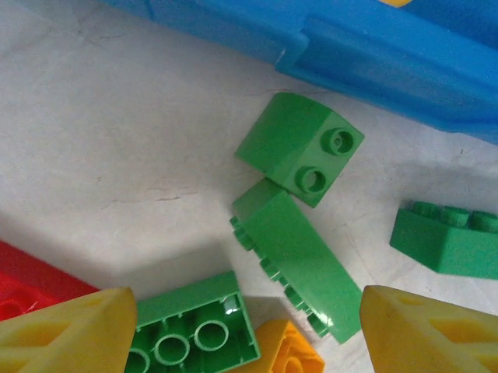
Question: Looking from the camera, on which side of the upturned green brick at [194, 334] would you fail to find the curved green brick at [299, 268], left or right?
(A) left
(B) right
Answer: (A) left

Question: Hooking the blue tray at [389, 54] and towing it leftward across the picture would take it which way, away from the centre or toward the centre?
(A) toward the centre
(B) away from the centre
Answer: (A) toward the centre

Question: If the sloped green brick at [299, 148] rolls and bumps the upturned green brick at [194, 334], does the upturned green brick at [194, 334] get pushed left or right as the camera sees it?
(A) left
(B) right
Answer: (A) left

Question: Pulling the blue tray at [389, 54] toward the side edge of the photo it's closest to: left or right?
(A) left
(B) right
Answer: (B) right

